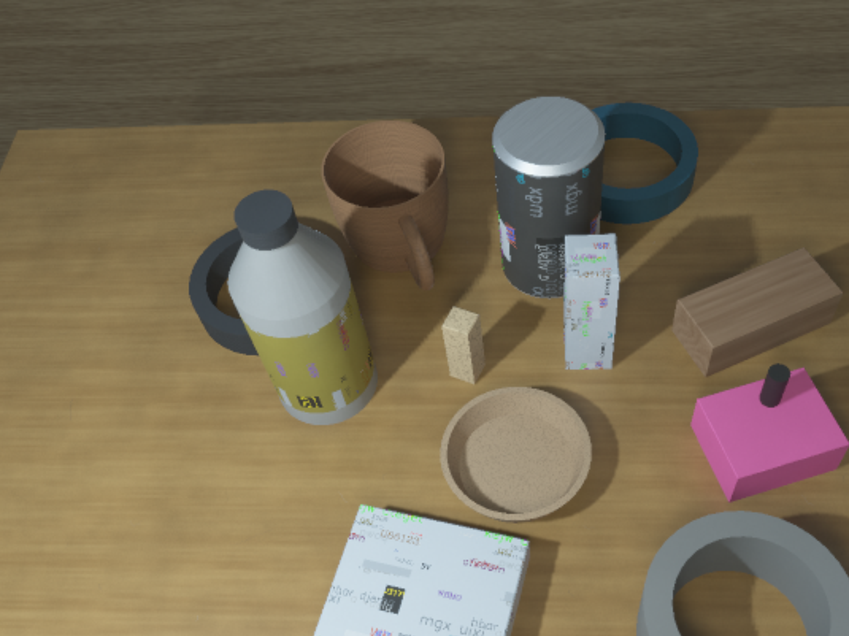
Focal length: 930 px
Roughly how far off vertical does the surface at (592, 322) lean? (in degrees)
0 deg.
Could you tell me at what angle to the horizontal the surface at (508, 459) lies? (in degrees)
0 deg.
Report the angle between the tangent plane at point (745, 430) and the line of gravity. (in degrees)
90 deg.
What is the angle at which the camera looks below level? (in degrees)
53 deg.
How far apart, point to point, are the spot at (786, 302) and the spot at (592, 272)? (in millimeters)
137mm.
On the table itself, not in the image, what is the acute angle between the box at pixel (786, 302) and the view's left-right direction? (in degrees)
22 deg.
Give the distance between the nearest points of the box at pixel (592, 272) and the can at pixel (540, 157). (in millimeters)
25mm.
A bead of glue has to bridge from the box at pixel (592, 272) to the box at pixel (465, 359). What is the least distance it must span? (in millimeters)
52mm.
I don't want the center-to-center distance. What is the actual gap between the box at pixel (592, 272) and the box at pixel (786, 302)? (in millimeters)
41mm.
